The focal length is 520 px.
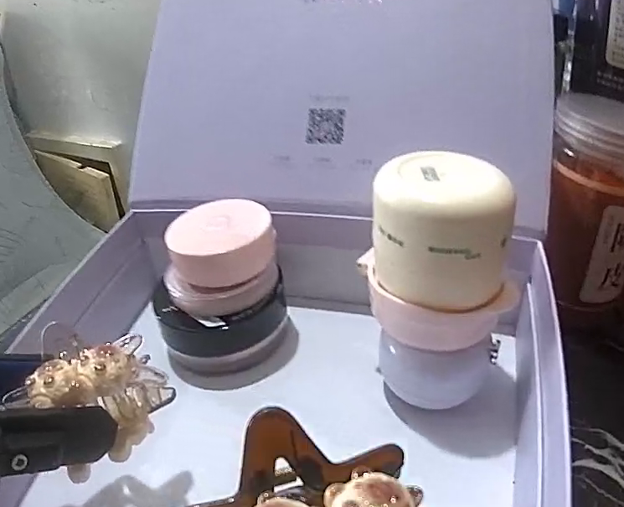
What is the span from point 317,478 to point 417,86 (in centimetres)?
19.8

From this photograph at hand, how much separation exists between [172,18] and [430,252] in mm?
224

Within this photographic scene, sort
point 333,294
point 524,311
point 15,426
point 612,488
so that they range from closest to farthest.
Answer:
1. point 15,426
2. point 612,488
3. point 524,311
4. point 333,294

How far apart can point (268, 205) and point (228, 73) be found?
0.266ft

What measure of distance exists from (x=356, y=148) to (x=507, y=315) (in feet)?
0.37

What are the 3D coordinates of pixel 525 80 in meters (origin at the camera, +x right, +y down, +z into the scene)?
(0.102, -0.090, 0.230)

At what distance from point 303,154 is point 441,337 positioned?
0.390 ft

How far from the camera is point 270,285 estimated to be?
0.798 ft

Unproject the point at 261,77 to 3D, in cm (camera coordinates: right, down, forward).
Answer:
(-2.6, -9.6, 26.7)

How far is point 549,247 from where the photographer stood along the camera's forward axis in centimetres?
24.1

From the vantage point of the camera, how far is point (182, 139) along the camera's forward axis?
0.28m

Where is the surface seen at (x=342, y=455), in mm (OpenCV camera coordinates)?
(13, 83, 201)

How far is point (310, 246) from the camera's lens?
26.5 cm

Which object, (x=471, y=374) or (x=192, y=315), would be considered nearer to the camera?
(x=471, y=374)

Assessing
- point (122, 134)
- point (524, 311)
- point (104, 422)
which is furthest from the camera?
point (122, 134)

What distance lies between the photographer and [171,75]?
283mm

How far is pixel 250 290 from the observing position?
0.770ft

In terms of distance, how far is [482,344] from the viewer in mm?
194

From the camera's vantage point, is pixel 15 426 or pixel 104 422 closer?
pixel 15 426

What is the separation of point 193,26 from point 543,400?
0.27m

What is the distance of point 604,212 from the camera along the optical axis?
0.22 metres

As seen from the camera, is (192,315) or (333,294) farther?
(333,294)

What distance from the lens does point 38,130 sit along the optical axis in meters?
1.00
